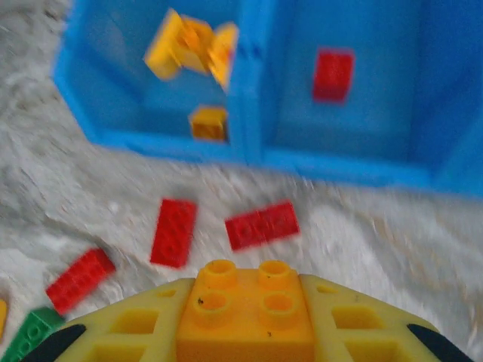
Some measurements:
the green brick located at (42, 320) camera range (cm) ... 29
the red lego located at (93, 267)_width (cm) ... 3
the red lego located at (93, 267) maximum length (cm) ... 7
